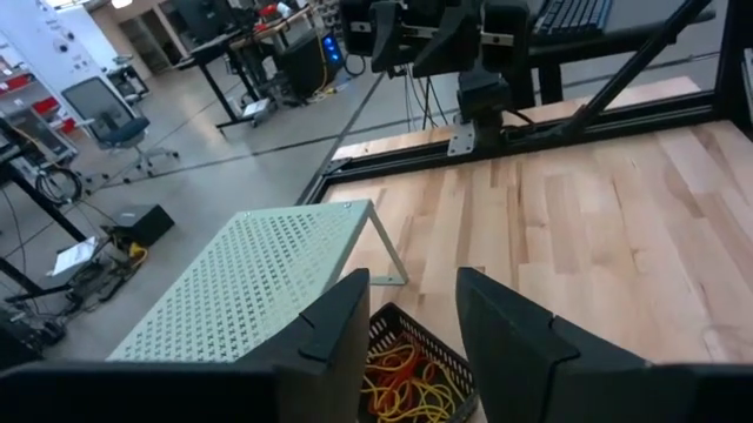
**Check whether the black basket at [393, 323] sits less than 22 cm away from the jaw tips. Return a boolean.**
false

